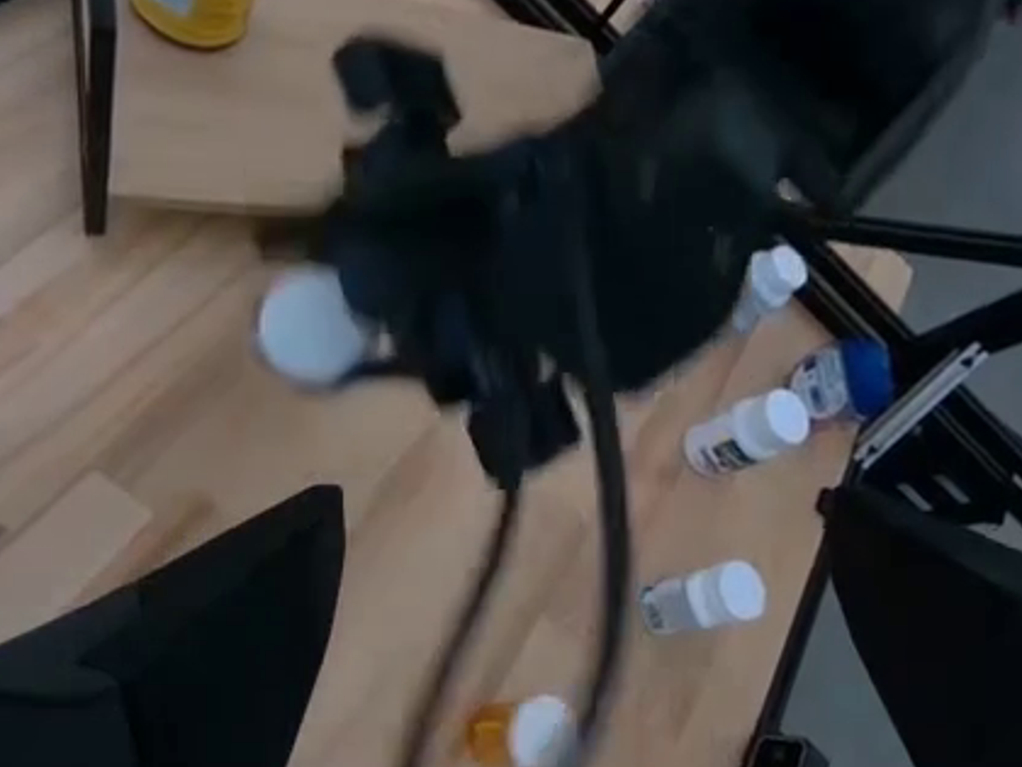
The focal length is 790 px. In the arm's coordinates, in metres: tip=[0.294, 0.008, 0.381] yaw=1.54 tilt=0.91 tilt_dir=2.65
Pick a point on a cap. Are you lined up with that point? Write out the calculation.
Cap: at (543, 719)
Spot straight below the gripper: (184, 701)
Error right in the image ≈ 0.185 m
Error up in the image ≈ -0.007 m
Image right, in the arm's axes = (cos(yaw), sin(yaw)) = (cos(1.54), sin(1.54)) = (0.031, 1.000)
Image up, in the arm's axes = (-sin(yaw), cos(yaw)) = (-1.000, 0.031)
Move = error right × image right + error up × image up = 0.185 × (0.031, 1.000) + (-0.007) × (-1.000, 0.031) = (0.013, 0.185) m
Target = tip + move = (0.294, 0.008) + (0.013, 0.185) = (0.307, 0.193) m
Distance to move = √(0.013² + 0.185²) = 0.185 m
Lined up (within 0.02 m)? 0.185 ≥ 0.02, so no
